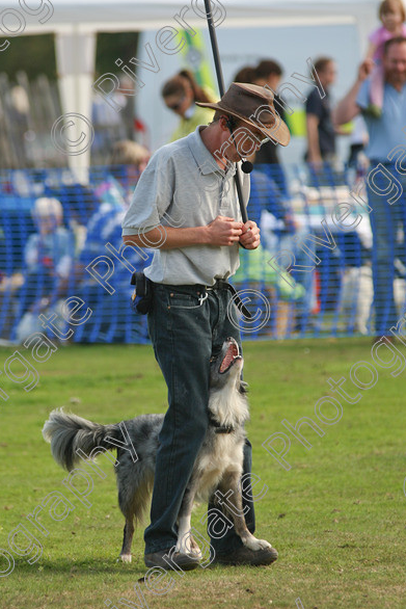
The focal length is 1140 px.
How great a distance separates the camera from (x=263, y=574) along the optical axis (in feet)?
16.9

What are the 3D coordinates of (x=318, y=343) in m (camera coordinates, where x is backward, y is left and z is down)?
(-11.78, -1.19, 0.40)

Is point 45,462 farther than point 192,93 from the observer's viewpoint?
No

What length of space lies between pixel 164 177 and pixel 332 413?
13.4ft

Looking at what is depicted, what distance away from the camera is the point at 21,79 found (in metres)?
29.0

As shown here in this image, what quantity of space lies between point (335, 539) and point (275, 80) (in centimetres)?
697

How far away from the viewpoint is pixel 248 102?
497cm

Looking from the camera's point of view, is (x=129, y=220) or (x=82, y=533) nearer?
(x=129, y=220)

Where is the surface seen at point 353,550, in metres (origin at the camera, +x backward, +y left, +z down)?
(-5.49, -0.73, 1.18)

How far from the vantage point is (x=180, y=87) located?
11141 millimetres

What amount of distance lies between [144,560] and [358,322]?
7168mm

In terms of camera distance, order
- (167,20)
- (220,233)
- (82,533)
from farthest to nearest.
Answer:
(167,20) > (82,533) > (220,233)

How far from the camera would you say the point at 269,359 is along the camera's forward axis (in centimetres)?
1097

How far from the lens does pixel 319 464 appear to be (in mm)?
7309

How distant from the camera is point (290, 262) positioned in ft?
39.3

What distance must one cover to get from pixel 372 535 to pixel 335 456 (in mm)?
1729

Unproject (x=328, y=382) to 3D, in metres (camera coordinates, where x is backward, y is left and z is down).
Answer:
(-9.62, -1.06, 0.66)

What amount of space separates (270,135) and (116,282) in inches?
286

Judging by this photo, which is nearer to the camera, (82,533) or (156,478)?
(156,478)

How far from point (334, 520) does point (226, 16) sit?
8810mm

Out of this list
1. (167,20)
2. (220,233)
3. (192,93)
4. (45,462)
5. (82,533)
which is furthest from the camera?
(167,20)

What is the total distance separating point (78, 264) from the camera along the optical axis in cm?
1225

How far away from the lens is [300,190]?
12417mm
